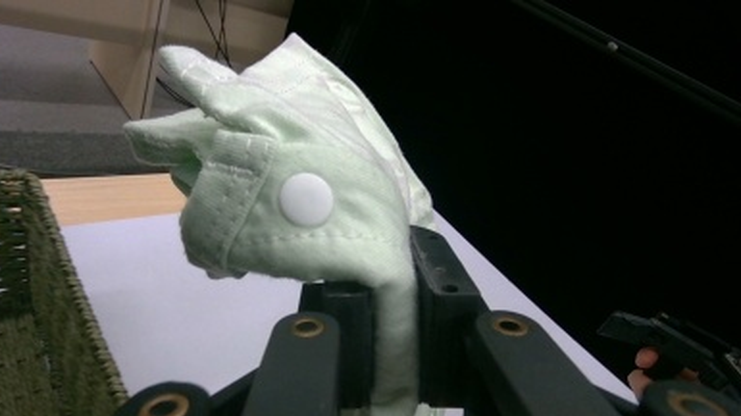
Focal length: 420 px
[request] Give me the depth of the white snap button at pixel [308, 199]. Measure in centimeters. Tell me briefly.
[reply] The white snap button at pixel [308, 199] sits 8.1 centimeters from the camera.
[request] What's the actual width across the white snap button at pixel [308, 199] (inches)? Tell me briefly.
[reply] The real width of the white snap button at pixel [308, 199] is roughly 0.4 inches.
